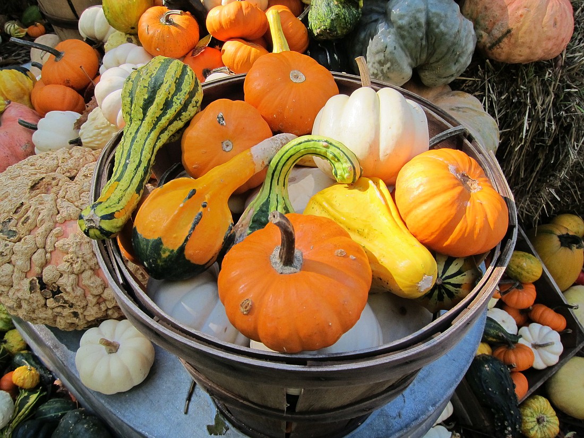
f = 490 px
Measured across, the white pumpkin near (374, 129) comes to 11.2cm.
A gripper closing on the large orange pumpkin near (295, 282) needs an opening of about 11.7cm.
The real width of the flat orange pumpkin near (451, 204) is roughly 10.8cm.
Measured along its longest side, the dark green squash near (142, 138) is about 19.3cm.
